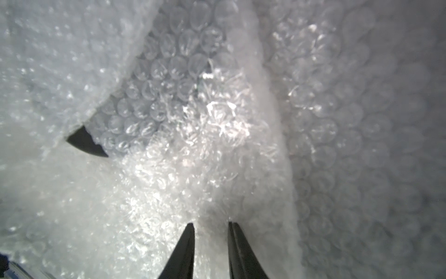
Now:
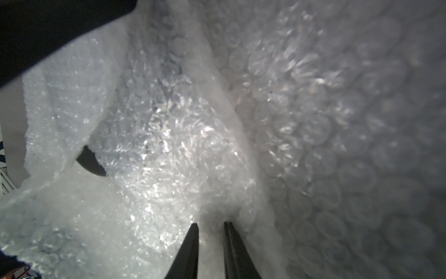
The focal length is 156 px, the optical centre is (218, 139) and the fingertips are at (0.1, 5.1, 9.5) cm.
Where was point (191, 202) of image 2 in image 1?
[207, 195]
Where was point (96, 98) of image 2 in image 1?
[107, 61]
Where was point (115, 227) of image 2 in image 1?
[109, 210]
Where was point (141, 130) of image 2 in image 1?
[161, 110]
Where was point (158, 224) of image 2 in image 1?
[163, 212]
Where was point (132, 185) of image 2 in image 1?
[144, 171]
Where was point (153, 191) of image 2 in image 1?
[167, 180]
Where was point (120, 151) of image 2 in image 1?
[133, 133]
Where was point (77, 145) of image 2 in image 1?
[77, 117]
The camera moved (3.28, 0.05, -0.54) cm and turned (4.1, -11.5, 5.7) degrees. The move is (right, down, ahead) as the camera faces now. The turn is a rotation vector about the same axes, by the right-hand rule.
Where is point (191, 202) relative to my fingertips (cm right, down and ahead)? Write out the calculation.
Match in image 1: (207, 195)
Lens distortion: small
With the camera's turn undone = (207, 195) rotated by (-4.1, 11.5, -5.7) degrees = (245, 208)
Disparity in x = 245 - 191 = 54 px
Pixels from centre = 245 - 218 = 27 px
Depth = (focal length · move right - pixels from centre · move ahead) / disparity = (156 · 3.28 - 27 · (-0.54)) / 54 = (511.68 - (-14.58)) / 54 = 526.26 / 54 = 9.7 cm
Right of the camera ≈ -1.7 cm
Down from the camera ≈ 3.6 cm
Offset = (right, down, depth) - fingertips = (-1.7, 3.6, 9.7) - (0.1, 5.1, 9.5) = (-1.8, -1.5, 0.2) cm
Between the fingers? maybe
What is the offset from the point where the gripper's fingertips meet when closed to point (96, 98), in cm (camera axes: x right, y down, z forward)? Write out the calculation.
Match in image 1: (107, 61)
Lens distortion: small
With the camera's turn undone = (107, 61) rotated by (-4.1, 11.5, -5.7) degrees = (146, 90)
Disparity in x = 146 - 96 = 50 px
Pixels from centre = 146 - 218 = -72 px
Depth = (focal length · move right - pixels from centre · move ahead) / disparity = (156 · 3.28 - (-72) · (-0.54)) / 50 = (511.68 - 38.88) / 50 = 472.8 / 50 = 9.5 cm
Right of the camera ≈ -7.3 cm
Down from the camera ≈ -2.3 cm
Offset = (right, down, depth) - fingertips = (-7.3, -2.3, 9.5) - (0.1, 5.1, 9.5) = (-7.4, -7.4, 0.0) cm
Between the fingers? no
